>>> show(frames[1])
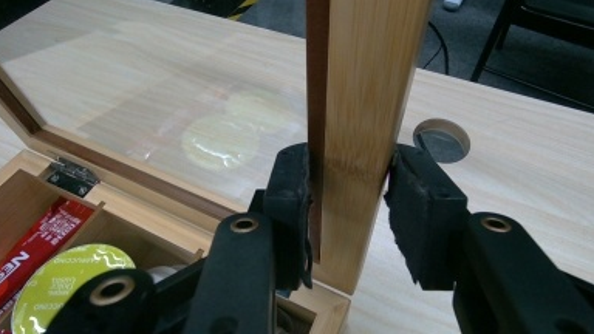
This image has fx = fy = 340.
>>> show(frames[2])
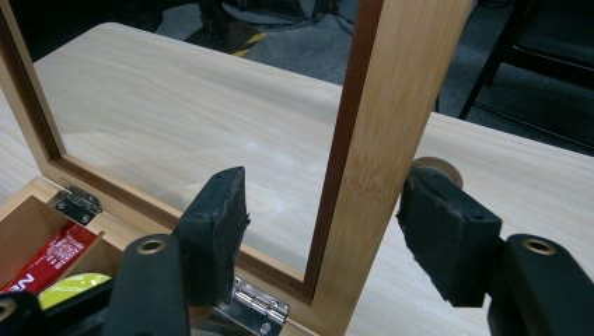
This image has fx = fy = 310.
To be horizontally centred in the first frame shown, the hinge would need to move right.
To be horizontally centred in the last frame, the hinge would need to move right.
